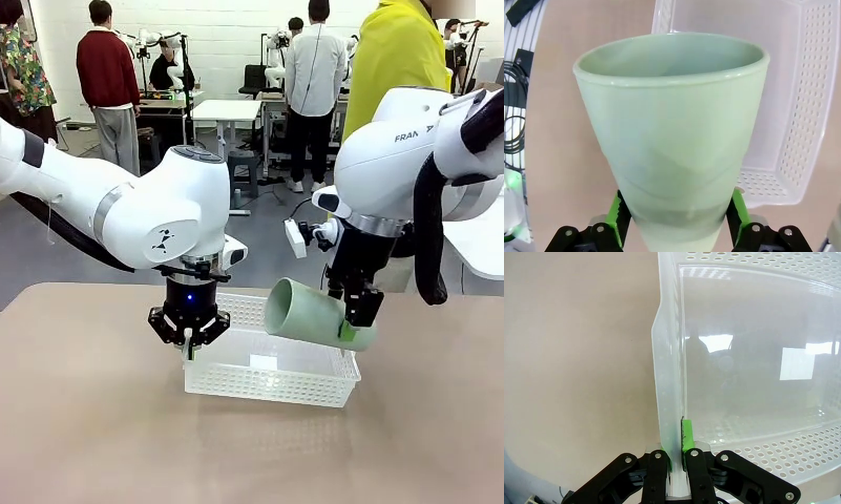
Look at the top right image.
> Quick one: pixel <775, 8> or pixel <508, 40>, which is farther out from the camera?
pixel <508, 40>
> Q: distance between pixel <804, 219> and pixel <591, 141>, in centimeters? Number only.
39.1
> what depth is the basket located at <807, 87> at
[centimeters] Number only.
25.3
> Pixel <815, 81> is how far from the camera, in centimeters? Number only.
23.1
